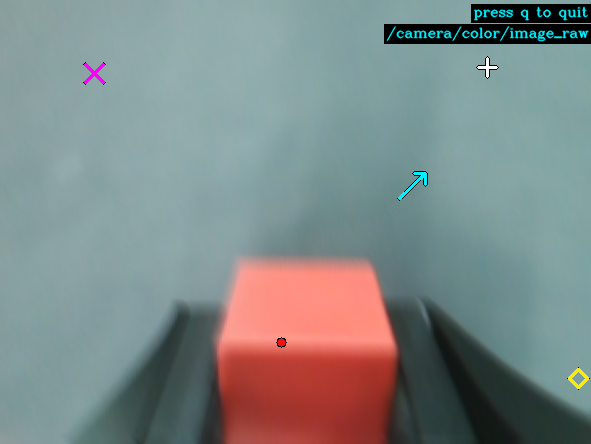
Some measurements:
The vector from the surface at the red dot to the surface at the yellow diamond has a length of 0.199 meters.
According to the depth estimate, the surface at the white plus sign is 0.260 meters from the camera.
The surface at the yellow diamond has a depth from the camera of 0.225 meters.
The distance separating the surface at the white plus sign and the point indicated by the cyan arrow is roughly 0.071 meters.
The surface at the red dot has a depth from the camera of 0.087 meters.
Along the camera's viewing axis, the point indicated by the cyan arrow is 0.249 meters out.
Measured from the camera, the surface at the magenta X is 0.270 meters away.
